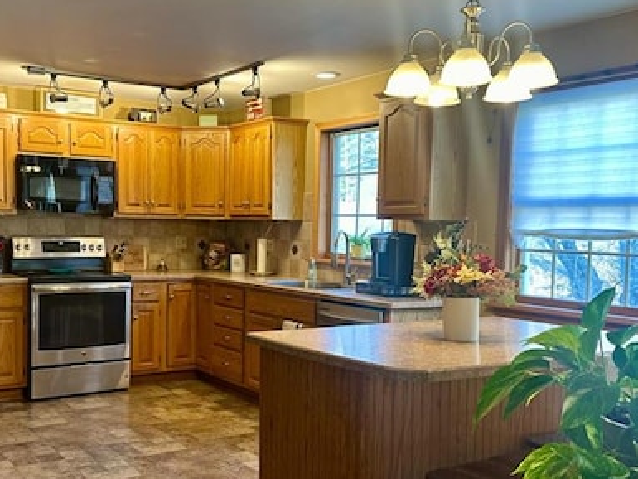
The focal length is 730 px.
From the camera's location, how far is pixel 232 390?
19.2 feet

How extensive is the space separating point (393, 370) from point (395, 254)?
2.50 metres

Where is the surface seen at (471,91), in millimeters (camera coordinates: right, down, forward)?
(580, -564, 2889)

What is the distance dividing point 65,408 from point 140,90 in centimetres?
265

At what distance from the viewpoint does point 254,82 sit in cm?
539

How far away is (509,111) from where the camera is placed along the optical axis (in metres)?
4.41

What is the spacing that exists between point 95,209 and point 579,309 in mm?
3888

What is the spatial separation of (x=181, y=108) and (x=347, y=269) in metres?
2.62

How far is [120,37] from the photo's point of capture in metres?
4.28

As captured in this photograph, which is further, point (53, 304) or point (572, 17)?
point (53, 304)

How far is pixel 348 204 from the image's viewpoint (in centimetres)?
583

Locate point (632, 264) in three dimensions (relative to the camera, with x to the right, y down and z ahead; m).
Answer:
(1.57, 0.13, 3.84)

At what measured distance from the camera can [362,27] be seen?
13.5 ft

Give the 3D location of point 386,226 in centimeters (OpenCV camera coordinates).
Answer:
(49, -9, 536)

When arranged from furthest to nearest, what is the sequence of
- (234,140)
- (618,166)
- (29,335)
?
(234,140)
(29,335)
(618,166)

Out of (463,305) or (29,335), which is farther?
(29,335)

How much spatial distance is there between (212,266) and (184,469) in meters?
3.06

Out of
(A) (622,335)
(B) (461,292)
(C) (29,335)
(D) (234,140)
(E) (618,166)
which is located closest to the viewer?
(A) (622,335)

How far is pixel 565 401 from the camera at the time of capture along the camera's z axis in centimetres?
125

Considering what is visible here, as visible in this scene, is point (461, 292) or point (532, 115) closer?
point (461, 292)

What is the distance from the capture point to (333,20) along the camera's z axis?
13.0ft

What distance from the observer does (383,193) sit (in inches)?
188

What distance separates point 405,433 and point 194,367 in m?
4.19
